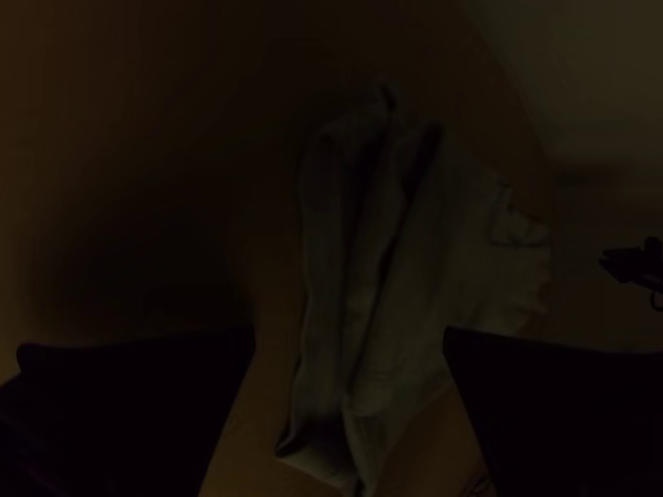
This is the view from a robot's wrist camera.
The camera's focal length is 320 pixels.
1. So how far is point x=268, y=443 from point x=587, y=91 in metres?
0.685 m
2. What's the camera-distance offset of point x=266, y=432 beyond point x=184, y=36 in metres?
0.037 m
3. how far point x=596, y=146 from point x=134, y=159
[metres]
0.935 m
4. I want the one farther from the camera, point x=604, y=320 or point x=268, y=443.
point x=604, y=320
